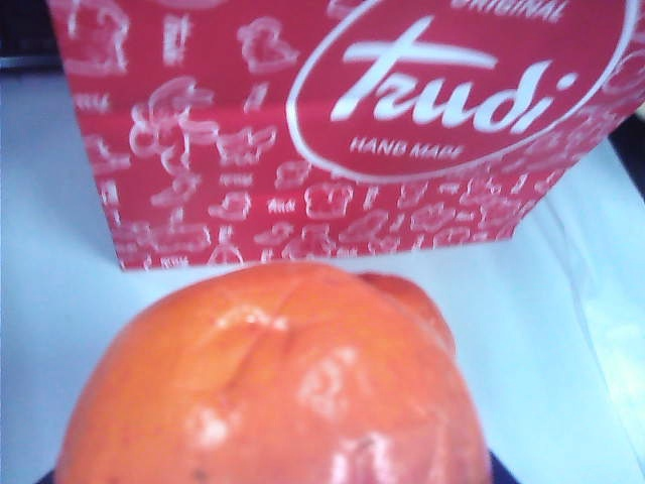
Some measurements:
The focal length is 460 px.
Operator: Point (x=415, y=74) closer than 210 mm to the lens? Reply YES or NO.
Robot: YES.
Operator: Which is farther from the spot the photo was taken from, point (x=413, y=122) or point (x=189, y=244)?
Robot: Point (x=189, y=244).
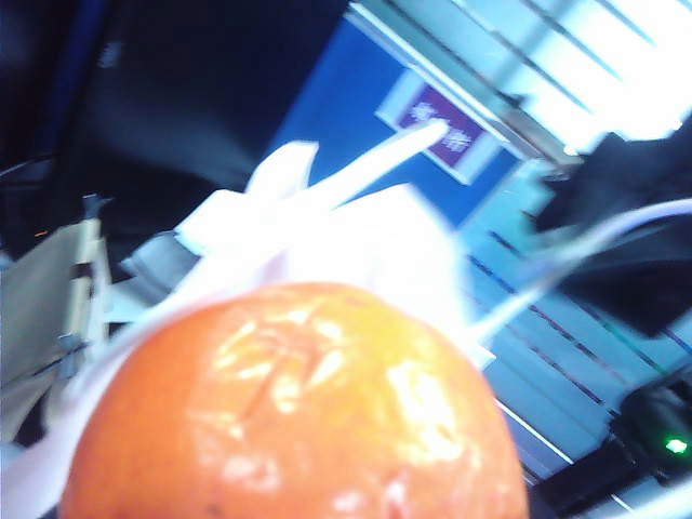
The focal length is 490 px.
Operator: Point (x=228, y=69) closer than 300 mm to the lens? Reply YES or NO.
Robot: NO.
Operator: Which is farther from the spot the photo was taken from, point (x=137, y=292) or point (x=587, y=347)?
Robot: Point (x=587, y=347).
